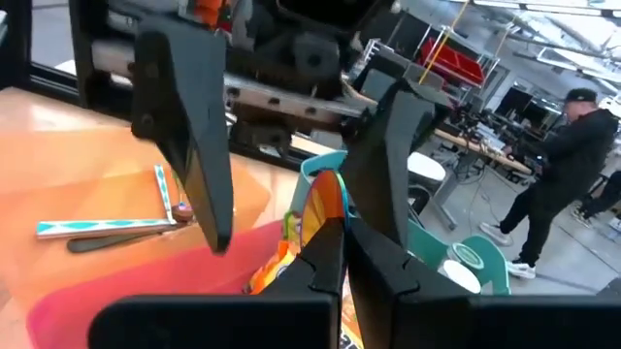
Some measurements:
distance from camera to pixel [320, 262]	71 millimetres
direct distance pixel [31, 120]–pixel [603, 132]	3028 millimetres
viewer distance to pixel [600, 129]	2198 millimetres
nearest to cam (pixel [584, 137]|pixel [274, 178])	pixel [274, 178]
